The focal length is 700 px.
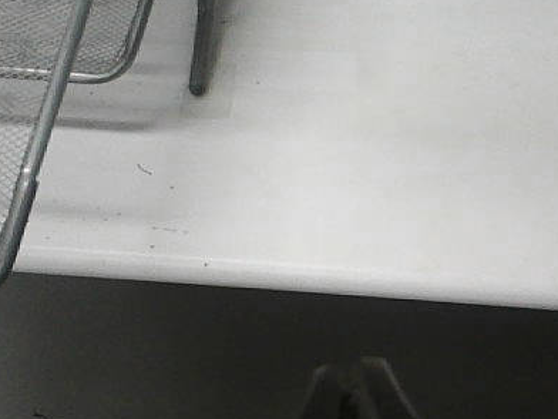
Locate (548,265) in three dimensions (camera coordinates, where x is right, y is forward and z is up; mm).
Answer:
(145, 366, -30)

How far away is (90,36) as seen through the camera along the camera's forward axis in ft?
1.42

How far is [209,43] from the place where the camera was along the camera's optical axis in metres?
0.44

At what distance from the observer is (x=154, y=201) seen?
0.41m

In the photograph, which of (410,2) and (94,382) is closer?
(410,2)

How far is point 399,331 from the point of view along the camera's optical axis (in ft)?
3.66

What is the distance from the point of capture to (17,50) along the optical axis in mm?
452

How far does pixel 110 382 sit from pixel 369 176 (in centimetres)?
84.7

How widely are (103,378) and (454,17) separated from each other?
88.1cm

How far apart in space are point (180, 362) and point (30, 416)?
238mm

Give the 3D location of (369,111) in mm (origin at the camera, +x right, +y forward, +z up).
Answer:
(54, 419, 59)

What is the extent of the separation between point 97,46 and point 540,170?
0.867 ft

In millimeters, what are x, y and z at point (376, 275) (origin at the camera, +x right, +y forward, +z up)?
(53, 374, -36)

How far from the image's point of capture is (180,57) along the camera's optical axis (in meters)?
0.45

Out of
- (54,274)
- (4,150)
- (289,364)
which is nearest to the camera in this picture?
(54,274)

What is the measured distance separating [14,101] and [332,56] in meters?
0.19

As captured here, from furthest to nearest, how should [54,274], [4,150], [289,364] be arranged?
[289,364] → [4,150] → [54,274]

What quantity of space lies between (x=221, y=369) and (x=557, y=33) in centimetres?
81.8

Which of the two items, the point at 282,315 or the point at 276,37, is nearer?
the point at 276,37

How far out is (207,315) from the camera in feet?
3.77

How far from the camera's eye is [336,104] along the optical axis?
42.4cm

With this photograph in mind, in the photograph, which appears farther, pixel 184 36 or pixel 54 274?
pixel 184 36

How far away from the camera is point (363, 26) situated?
0.45 metres
